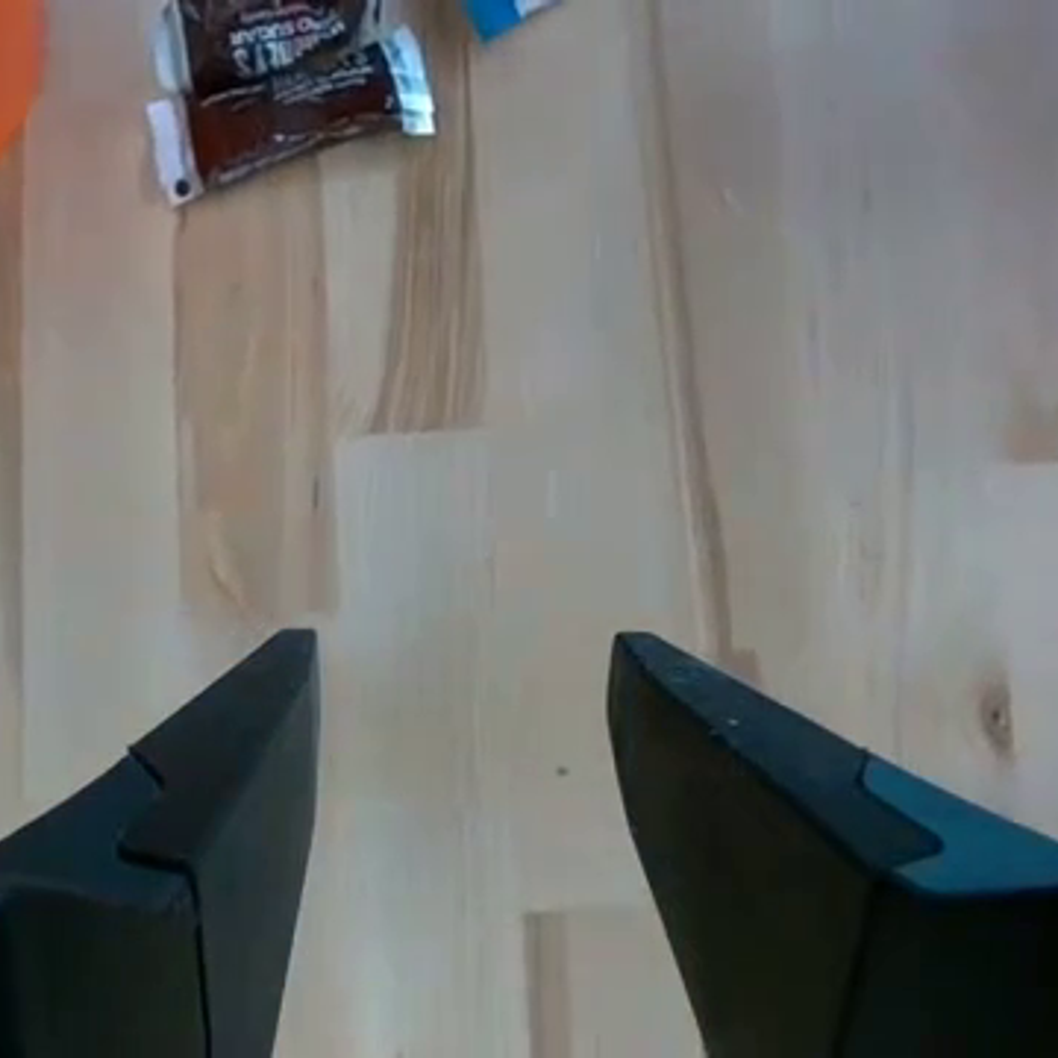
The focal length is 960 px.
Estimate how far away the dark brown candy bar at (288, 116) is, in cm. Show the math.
Actual size ≈ 7.9 cm
Edges: (155, 153), (427, 78)
Size in the image = √((427 − 155)² + (153 − 78)²) = 282 px
Depth = focal length × actual size ÷ size in the image = 960 × 7.9 ÷ 282 = 26.9 cm
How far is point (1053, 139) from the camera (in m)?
0.27
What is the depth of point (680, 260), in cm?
26.7
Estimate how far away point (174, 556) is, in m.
0.26
